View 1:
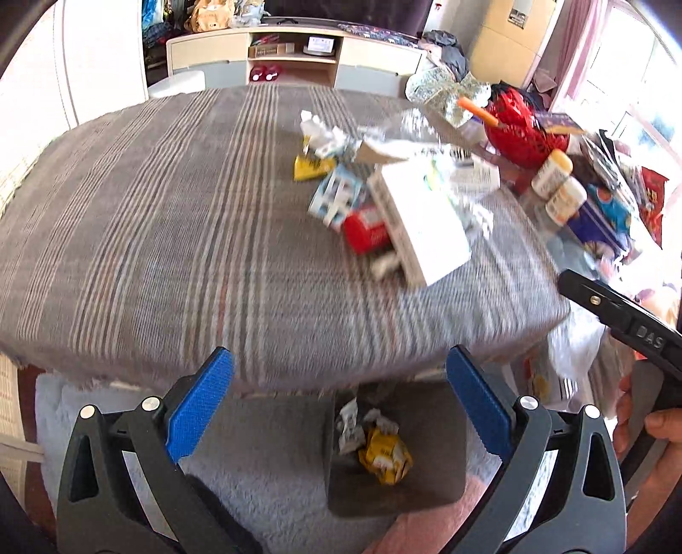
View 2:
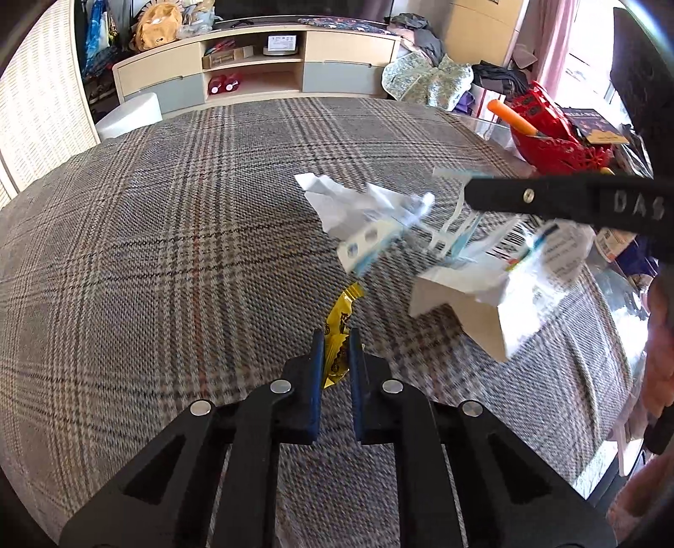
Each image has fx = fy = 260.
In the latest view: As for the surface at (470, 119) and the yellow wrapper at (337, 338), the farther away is the surface at (470, 119).
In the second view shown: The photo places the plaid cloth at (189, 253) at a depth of 15.4 centimeters.
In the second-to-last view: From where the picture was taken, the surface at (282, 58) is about 106.7 centimeters away.
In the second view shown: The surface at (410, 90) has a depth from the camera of 112.6 centimeters.
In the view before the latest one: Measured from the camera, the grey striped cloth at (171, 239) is 19.7 centimeters away.
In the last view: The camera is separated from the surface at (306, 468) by 9.8 centimeters.
